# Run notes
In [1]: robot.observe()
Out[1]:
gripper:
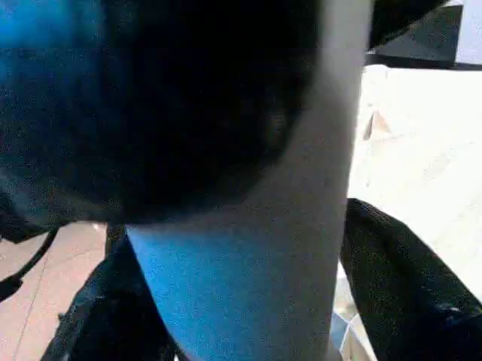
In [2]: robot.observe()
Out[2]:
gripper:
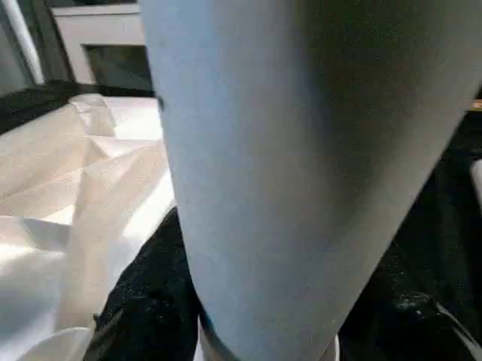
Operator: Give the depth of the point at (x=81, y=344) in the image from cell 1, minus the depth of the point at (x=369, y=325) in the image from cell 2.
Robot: -0.022 meters.
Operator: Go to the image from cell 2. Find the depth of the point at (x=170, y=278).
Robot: Roughly 0.071 meters.
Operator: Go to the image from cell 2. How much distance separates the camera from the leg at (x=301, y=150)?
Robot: Roughly 0.041 meters.
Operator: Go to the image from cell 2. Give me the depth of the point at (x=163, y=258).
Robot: Roughly 0.076 meters.
